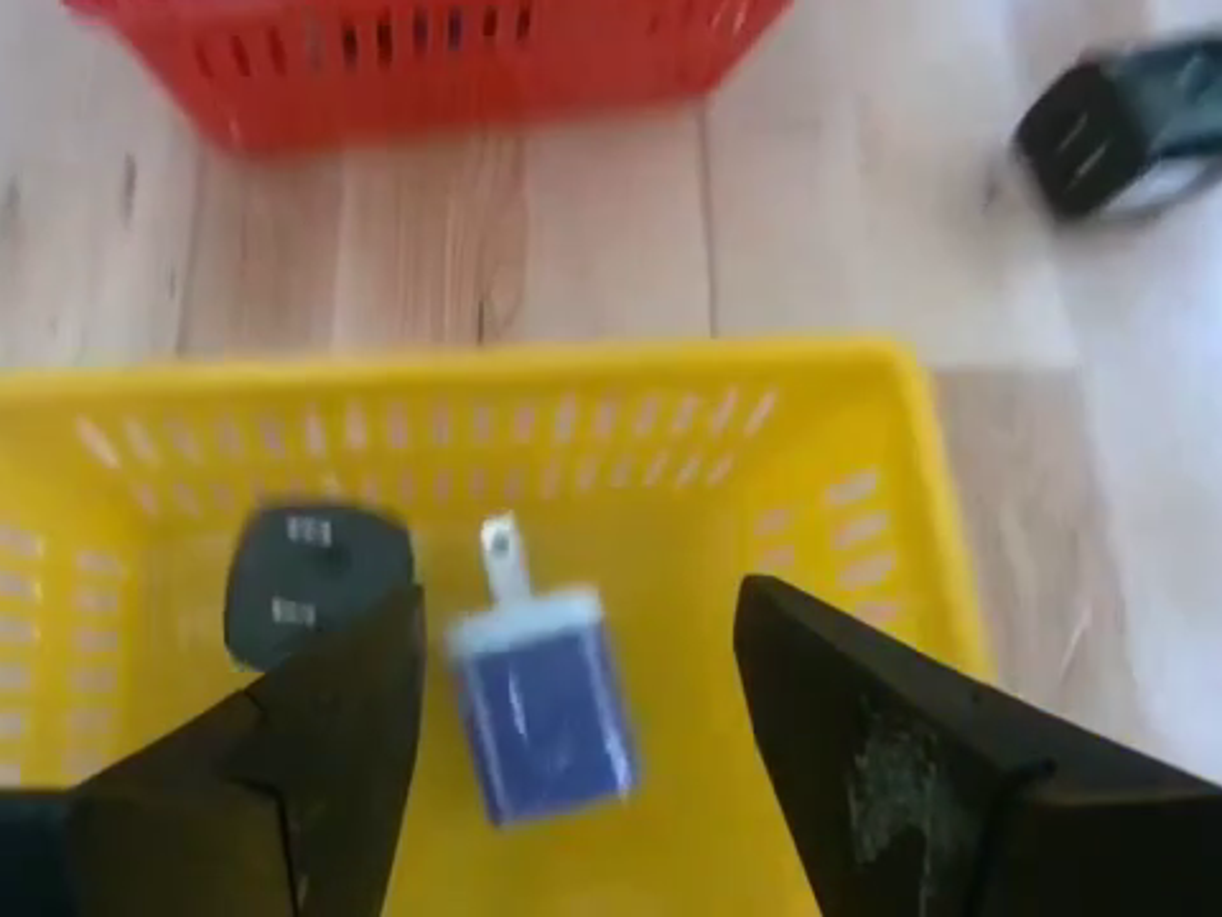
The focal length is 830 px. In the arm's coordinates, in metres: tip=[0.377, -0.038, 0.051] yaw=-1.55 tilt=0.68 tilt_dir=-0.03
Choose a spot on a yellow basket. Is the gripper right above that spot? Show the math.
Yellow basket: pixel (26, 434)
Where the gripper would land: (568, 638)
Offset right in the image: about -0.086 m
Offset up in the image: about 0.028 m
Image right, in the arm's axes = (cos(yaw), sin(yaw)) = (cos(-1.55), sin(-1.55)) = (0.021, -1.000)
Image up, in the arm's axes = (-sin(yaw), cos(yaw)) = (1.000, 0.021)
Move = offset right * image right + offset up * image up = -0.086 * (0.021, -1.000) + 0.028 * (1.000, 0.021) = (0.026, 0.087) m
Goal = tip + move = (0.377, -0.038) + (0.026, 0.087) = (0.403, 0.049) m
Length of the move = sqrt(0.026^2 + 0.087^2) = 0.091 m
Lined up (within 0.02 m)? 0.091 >= 0.02, so no
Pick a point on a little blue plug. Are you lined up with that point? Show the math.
Little blue plug: pixel (540, 694)
Where the gripper would land: (568, 638)
Offset right in the image: about -0.005 m
Offset up in the image: about -0.009 m
Image right, in the arm's axes = (cos(yaw), sin(yaw)) = (cos(-1.55), sin(-1.55)) = (0.021, -1.000)
Image up, in the arm's axes = (-sin(yaw), cos(yaw)) = (1.000, 0.021)
Move = offset right * image right + offset up * image up = -0.005 * (0.021, -1.000) + (-0.009) * (1.000, 0.021) = (-0.009, 0.005) m
Goal = tip + move = (0.377, -0.038) + (-0.009, 0.005) = (0.368, -0.033) m
Length of the move = sqrt((-0.009)^2 + 0.005^2) = 0.010 m
Lined up (within 0.02 m)? 0.010 < 0.02, so yes
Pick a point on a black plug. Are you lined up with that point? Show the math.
Black plug: pixel (301, 576)
Where the gripper would land: (568, 638)
Offset right in the image: about -0.044 m
Offset up in the image: about 0.008 m
Image right, in the arm's axes = (cos(yaw), sin(yaw)) = (cos(-1.55), sin(-1.55)) = (0.021, -1.000)
Image up, in the arm's axes = (-sin(yaw), cos(yaw)) = (1.000, 0.021)
Move = offset right * image right + offset up * image up = -0.044 * (0.021, -1.000) + 0.008 * (1.000, 0.021) = (0.007, 0.044) m
Goal = tip + move = (0.377, -0.038) + (0.007, 0.044) = (0.384, 0.006) m
Length of the move = sqrt(0.007^2 + 0.044^2) = 0.045 m
Lined up (within 0.02 m)? 0.045 >= 0.02, so no
